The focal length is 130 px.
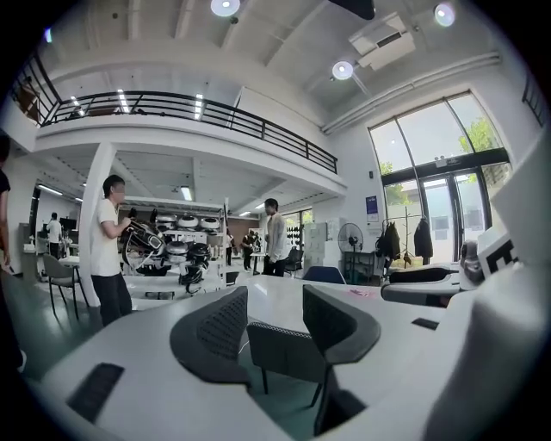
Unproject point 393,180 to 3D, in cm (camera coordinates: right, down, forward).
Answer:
(312.8, -111.1, 267.7)

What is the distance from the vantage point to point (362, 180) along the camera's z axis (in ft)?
10.655

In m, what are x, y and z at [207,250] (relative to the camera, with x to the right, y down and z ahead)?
(-1.009, 0.416, 1.770)

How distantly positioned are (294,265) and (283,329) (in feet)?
13.253

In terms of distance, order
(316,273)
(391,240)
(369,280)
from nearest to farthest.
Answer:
(316,273), (391,240), (369,280)

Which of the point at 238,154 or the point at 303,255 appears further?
the point at 303,255

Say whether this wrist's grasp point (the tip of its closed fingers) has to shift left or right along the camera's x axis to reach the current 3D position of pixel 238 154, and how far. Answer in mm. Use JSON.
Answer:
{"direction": "left", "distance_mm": 641}

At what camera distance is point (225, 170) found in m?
2.889

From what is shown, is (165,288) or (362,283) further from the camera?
(362,283)

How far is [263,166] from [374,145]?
357.2 centimetres

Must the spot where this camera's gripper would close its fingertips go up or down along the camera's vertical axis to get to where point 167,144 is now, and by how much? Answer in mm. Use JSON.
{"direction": "up", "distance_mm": 1218}

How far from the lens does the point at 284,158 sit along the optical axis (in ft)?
8.116

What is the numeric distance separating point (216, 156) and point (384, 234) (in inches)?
153.37

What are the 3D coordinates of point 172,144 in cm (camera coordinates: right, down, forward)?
(-154.2, -117.0, 147.5)

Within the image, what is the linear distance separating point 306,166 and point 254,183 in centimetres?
157.8

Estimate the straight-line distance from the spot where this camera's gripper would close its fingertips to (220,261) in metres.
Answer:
1.975

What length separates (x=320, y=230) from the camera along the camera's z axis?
402.1 cm

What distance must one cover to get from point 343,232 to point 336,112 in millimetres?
4265

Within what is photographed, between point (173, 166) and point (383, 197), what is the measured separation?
17.291 feet

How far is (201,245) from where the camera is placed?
5.820 feet

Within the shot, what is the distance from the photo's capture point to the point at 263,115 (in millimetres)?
2757

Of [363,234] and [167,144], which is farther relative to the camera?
[363,234]

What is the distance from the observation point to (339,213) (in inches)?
150.30

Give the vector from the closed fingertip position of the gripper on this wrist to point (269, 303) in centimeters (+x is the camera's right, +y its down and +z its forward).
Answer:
(-4.1, 44.0, 60.1)

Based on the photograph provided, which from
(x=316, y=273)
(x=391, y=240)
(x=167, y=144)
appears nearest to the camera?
(x=316, y=273)

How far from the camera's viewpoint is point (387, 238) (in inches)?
95.23

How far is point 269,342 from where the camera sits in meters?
0.354
